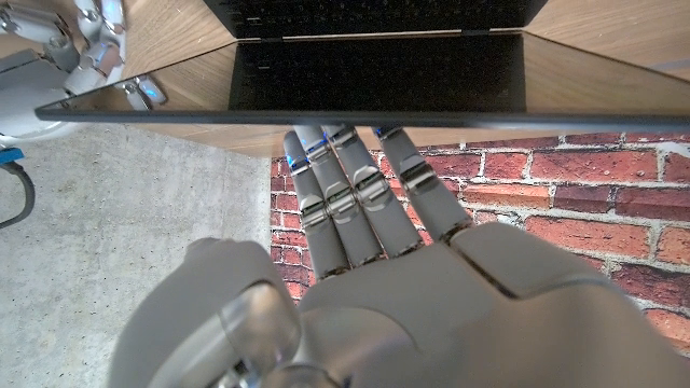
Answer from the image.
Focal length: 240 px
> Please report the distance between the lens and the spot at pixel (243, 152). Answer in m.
roughly 1.00 metres
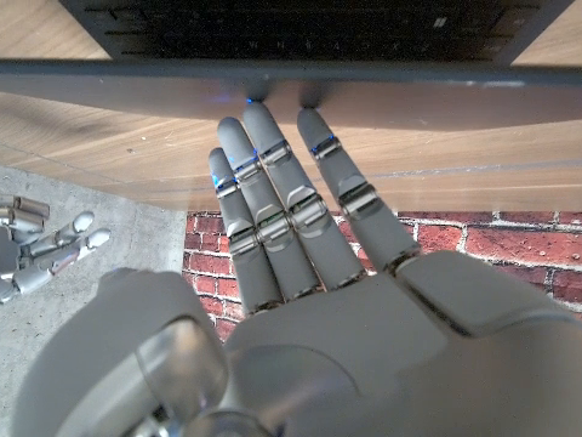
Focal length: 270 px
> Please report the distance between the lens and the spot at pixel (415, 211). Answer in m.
roughly 0.68 metres
